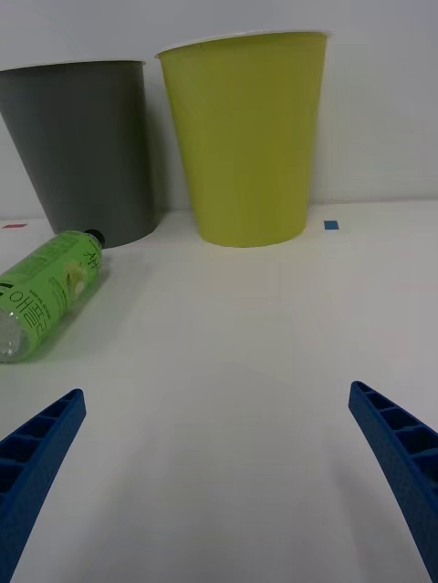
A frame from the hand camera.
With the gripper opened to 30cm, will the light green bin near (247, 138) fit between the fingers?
yes
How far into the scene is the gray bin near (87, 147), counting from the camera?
about 43.9cm
